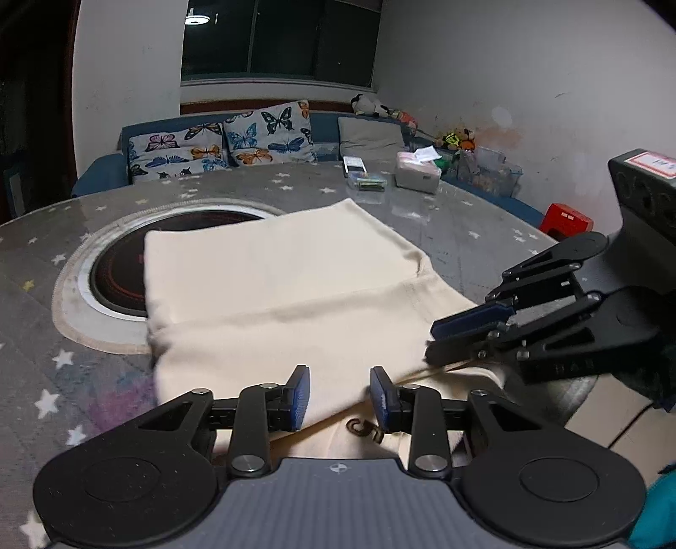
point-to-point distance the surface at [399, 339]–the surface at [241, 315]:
11 cm
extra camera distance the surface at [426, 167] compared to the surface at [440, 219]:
9 cm
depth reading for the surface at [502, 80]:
169 cm
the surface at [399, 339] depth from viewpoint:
21 cm
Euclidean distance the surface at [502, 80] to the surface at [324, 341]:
254 cm
